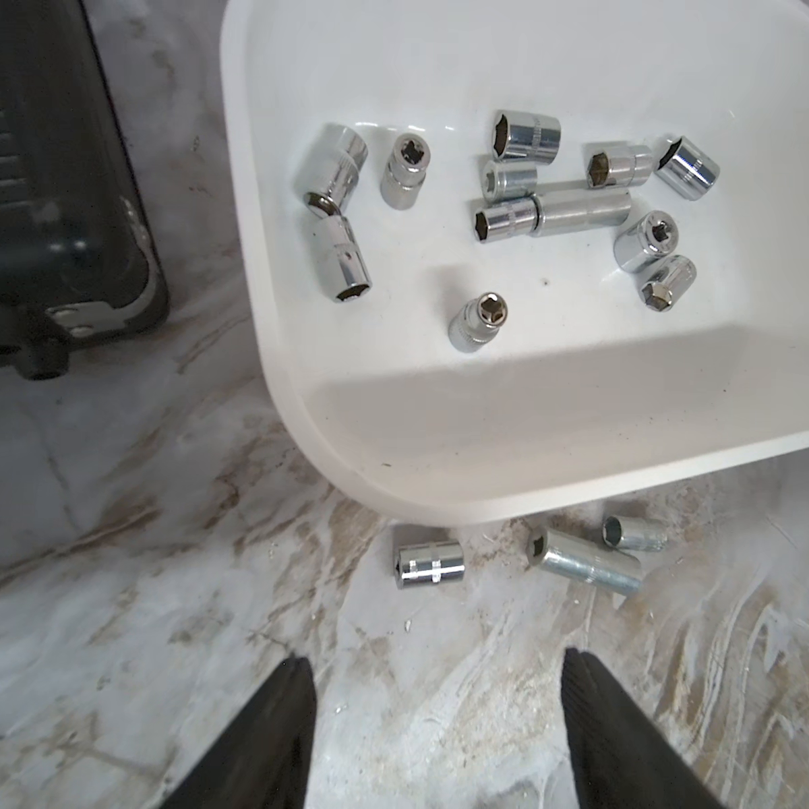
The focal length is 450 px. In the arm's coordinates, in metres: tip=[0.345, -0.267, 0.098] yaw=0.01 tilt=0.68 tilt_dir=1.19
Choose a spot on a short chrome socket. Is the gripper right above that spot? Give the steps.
Short chrome socket: at (526, 133)
Spot straight below the gripper: (376, 594)
Error right in the image ≈ 0.057 m
Error up in the image ≈ 0.176 m
Image right, in the arm's axes = (cos(yaw), sin(yaw)) = (cos(0.01), sin(0.01)) = (1.000, 0.010)
Image up, in the arm's axes = (-sin(yaw), cos(yaw)) = (-0.010, 1.000)
Move = error right · image right + error up · image up = 0.057 · (1.000, 0.010) + 0.176 · (-0.010, 1.000) = (0.055, 0.177) m
Goal = tip + move = (0.345, -0.267) + (0.055, 0.177) = (0.400, -0.090) m
Length of the move = √(0.055² + 0.177²) = 0.185 m
Lined up (within 0.02 m)? 0.185 ≥ 0.02, so no
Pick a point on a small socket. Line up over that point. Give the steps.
Small socket: at (670, 282)
Spot straight below the gripper: (376, 594)
Error right in the image ≈ 0.129 m
Error up in the image ≈ 0.125 m
Image right, in the arm's axes = (cos(yaw), sin(yaw)) = (cos(0.01), sin(0.01)) = (1.000, 0.010)
Image up, in the arm's axes = (-sin(yaw), cos(yaw)) = (-0.010, 1.000)
Move = error right · image right + error up · image up = 0.129 · (1.000, 0.010) + 0.125 · (-0.010, 1.000) = (0.128, 0.126) m
Goal = tip + move = (0.345, -0.267) + (0.128, 0.126) = (0.473, -0.141) m
Length of the move = √(0.128² + 0.126²) = 0.180 m
Lined up before moving (within 0.02 m)? 0.180 ≥ 0.02, so no
